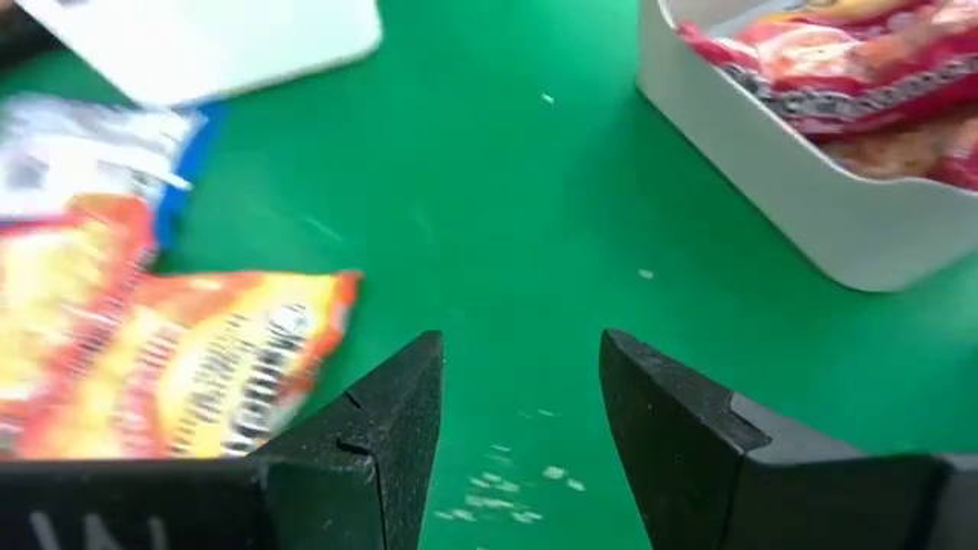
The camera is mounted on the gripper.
<question>Looking at the wrist camera feed, what's the up/down separation between the orange packet seen at (194, 387) and the gripper's pointing line?</question>
<answer>5.6 cm down.</answer>
<question>Relative to the gripper, is the orange packet seen at (194, 387) on the left? Write 1 for yes and 0 for no.</question>
<answer>1</answer>
<question>Is the gripper going to be short of the orange packet seen at (194, 387) even after moving 10 cm in the direction it points? Write 1 for yes and 0 for no.</question>
<answer>0</answer>
